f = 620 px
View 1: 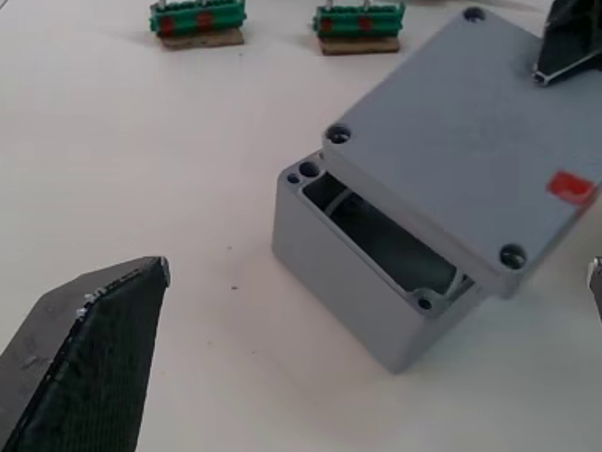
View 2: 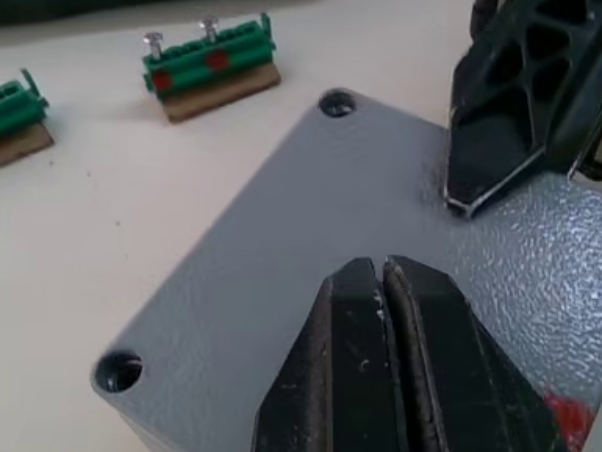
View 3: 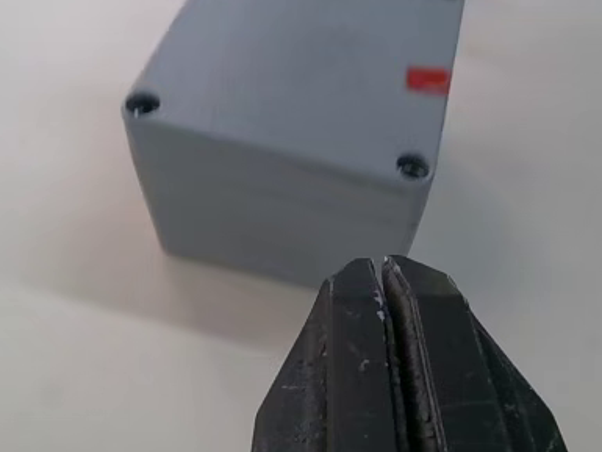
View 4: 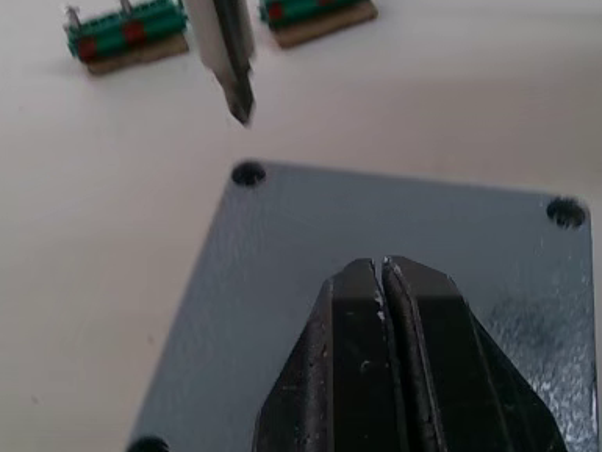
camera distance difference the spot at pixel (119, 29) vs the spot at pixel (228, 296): 12.9cm
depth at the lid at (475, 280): 11.6cm
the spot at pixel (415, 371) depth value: 6.7cm
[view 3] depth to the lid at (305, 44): 15.2cm
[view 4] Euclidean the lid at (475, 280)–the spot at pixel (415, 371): 5.4cm
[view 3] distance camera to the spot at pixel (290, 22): 15.7cm
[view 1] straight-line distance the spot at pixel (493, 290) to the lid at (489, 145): 4.4cm
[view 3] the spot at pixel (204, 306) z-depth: 17.3cm
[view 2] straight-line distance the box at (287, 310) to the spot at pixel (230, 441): 2.3cm
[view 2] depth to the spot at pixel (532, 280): 10.5cm
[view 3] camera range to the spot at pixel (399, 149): 13.4cm
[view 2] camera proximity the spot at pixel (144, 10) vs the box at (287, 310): The box at (287, 310)
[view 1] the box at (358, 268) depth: 19.5cm
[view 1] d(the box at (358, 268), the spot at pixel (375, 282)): 0.8cm
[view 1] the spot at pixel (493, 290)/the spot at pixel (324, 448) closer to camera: The spot at pixel (493, 290)
